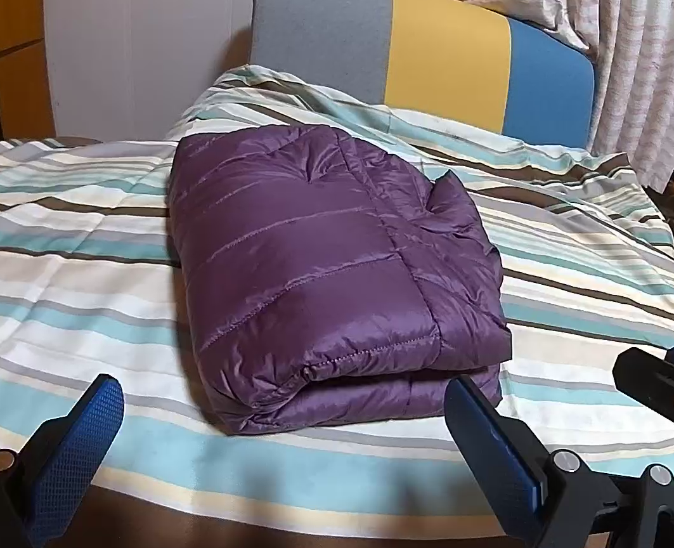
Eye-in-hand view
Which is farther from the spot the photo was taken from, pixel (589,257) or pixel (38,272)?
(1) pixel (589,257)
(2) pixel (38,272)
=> (1)
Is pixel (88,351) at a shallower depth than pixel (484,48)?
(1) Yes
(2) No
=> (1)
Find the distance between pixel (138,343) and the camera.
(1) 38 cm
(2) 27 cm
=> (2)
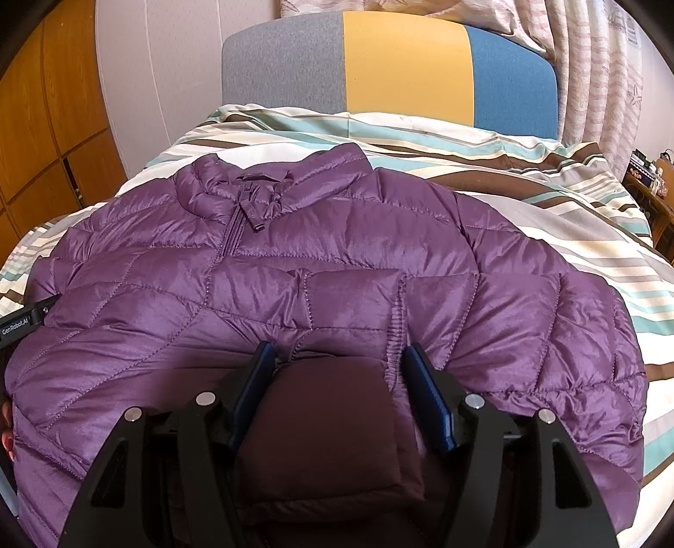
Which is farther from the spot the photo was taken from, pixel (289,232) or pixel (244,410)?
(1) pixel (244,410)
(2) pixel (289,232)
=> (2)
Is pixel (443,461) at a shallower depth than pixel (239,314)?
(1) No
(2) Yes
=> (2)
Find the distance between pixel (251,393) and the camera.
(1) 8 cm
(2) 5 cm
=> (1)
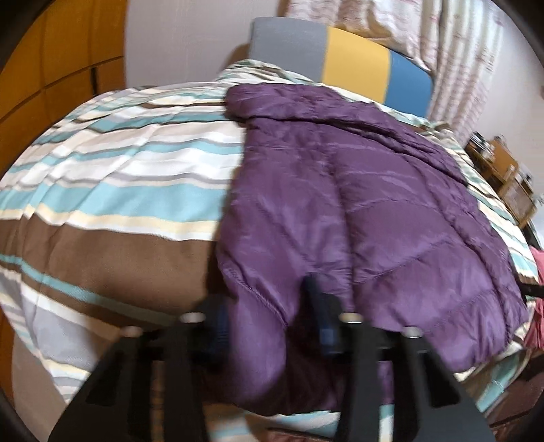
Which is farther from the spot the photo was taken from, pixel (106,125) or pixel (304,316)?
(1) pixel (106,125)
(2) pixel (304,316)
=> (1)
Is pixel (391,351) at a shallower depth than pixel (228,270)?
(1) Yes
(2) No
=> (1)
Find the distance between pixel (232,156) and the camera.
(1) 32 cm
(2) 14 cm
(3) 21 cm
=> (3)
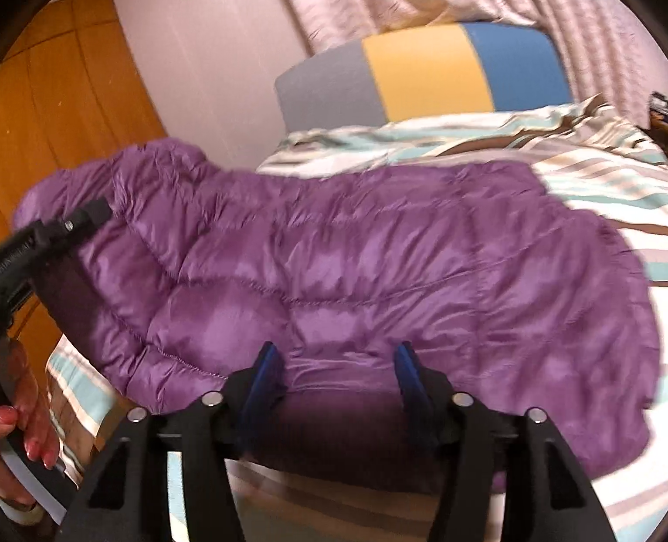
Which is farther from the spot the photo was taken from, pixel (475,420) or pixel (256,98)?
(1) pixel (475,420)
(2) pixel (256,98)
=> (2)
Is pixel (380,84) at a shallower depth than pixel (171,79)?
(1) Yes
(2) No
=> (1)
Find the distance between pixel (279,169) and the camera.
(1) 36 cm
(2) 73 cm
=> (2)
